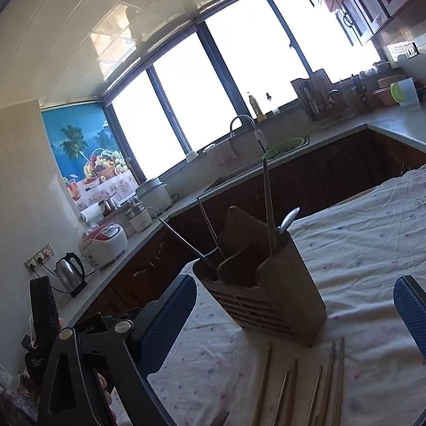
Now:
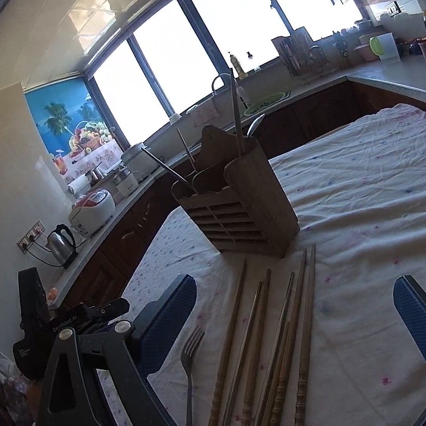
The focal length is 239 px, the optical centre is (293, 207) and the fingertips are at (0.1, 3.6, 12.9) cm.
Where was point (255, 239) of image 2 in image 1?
[282, 330]
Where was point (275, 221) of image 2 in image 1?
[305, 316]
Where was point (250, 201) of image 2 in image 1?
[281, 301]
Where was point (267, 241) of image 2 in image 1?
[295, 334]
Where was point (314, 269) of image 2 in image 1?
[343, 365]
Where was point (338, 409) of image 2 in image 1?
out of view
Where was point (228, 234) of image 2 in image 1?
[253, 320]
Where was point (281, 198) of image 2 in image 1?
[312, 291]
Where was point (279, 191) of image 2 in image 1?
[310, 284]
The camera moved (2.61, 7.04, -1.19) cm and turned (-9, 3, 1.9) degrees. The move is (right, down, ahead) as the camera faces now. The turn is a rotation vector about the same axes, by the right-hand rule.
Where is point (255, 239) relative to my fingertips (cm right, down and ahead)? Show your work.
In image 1: (282, 330)
Lens distortion: too large to triangulate
Depth by eye ≈ 30.6 cm
Right of the camera ≈ -5.0 cm
Down from the camera ≈ 4.2 cm
Offset = (right, down, depth) - fingertips = (-5.0, 4.2, 30.6) - (0.1, 3.6, 12.9) = (-5.1, 0.6, 17.7) cm
Would the fingertips close on that exact spot? no
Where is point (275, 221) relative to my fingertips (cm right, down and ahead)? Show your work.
In image 1: (305, 316)
Lens distortion: too large to triangulate
Depth by eye ≈ 30.2 cm
Right of the camera = (x - centre x) * depth / focal length = (275 - 293) * 30.2 / 239 = -2.3 cm
Down from the camera = (y - centre y) * depth / focal length = (221 - 207) * 30.2 / 239 = 1.8 cm
Offset = (right, down, depth) - fingertips = (-2.3, 1.8, 30.2) - (0.1, 3.6, 12.9) = (-2.4, -1.8, 17.3) cm
Would the fingertips close on that exact spot? no
